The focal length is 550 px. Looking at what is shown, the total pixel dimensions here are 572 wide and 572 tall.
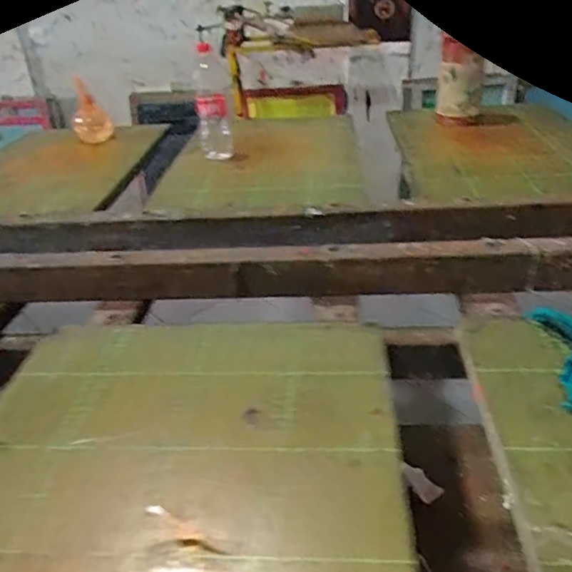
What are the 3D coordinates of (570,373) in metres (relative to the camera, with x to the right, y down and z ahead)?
(0.272, 0.084, 0.525)

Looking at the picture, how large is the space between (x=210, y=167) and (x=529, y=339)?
85.0 cm

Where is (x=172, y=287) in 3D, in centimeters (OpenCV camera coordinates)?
(-16.8, 0.2, 81.0)

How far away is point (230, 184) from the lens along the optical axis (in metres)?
1.231

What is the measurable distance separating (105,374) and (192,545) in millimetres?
251

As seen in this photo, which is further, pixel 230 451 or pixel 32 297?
pixel 32 297

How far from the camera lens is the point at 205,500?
17.88 inches

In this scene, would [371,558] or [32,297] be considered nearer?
[371,558]

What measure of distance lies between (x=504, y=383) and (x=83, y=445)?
1.364 feet

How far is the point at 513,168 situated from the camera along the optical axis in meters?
1.056

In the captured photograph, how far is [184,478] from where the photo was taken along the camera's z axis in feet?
1.558

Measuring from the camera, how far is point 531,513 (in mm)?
423

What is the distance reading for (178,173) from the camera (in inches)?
48.45

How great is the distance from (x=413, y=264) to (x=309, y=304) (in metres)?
0.151

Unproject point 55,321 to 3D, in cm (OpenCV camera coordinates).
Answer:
(-34.4, 5.3, 81.5)

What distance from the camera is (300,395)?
0.561 m

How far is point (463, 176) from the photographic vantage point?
1.007 metres

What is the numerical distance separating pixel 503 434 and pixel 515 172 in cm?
68.3

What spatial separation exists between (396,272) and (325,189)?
0.316m

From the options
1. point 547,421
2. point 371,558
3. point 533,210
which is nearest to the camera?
point 371,558

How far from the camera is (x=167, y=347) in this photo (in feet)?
2.137

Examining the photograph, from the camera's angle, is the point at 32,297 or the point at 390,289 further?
the point at 32,297

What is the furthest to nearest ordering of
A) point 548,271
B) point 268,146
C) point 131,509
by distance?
point 268,146 > point 548,271 > point 131,509
